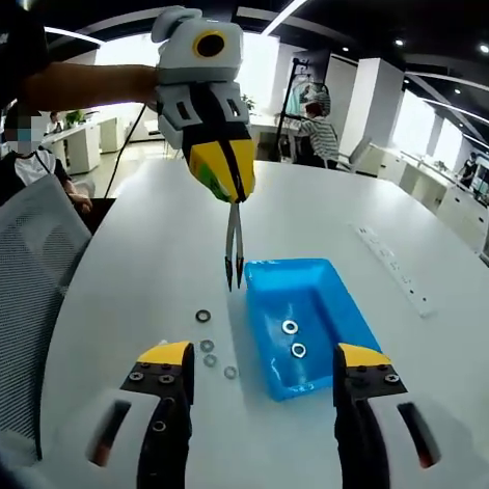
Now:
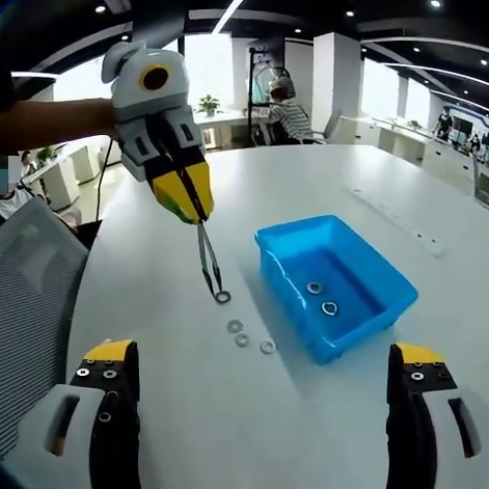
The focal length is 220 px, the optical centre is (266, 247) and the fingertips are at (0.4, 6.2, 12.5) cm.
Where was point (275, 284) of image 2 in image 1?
[253, 316]
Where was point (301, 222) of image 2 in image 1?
[292, 261]
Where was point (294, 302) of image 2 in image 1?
[263, 341]
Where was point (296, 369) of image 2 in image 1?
[252, 398]
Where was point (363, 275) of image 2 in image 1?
[340, 326]
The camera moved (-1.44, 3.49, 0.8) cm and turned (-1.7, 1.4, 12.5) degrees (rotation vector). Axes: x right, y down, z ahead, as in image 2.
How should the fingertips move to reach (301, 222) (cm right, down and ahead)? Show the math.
In image 1: (292, 261)
Lens distortion: small
Without the rotation = (292, 261) rotated by (1.7, -1.4, -12.5) degrees = (288, 249)
Parallax in y = 249 - 222 = 27 px
Pixels from centre = 249 - 247 = 2 px
Depth = (focal length * move down - pixels from centre * move ahead) / parallax = (220 * 3.49 - 2 * 0.8) / 27 = (767.8 - 1.6) / 27 = 766.2 / 27 = 28.4 cm
Right of the camera = (x - centre x) * depth / focal length = (301 - 266) * 28.4 / 220 = 4.5 cm
Down from the camera = (y - centre y) * depth / focal length = (222 - 247) * 28.4 / 220 = -3.2 cm
From the fingertips = (right, down, depth) - fingertips = (4.5, -3.2, 28.4) - (0.4, 6.2, 12.5) = (4.1, -9.4, 15.9) cm
Between the fingers? no
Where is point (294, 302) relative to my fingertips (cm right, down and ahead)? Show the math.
In image 1: (263, 341)
Lens distortion: too large to triangulate
Estimated depth ~ 20.3 cm
Right of the camera ~ 2.7 cm
Down from the camera ~ 5.2 cm
From the fingertips = (right, down, depth) - fingertips = (2.7, 5.2, 20.3) - (0.4, 6.2, 12.5) = (2.3, -1.0, 7.8) cm
Between the fingers? no
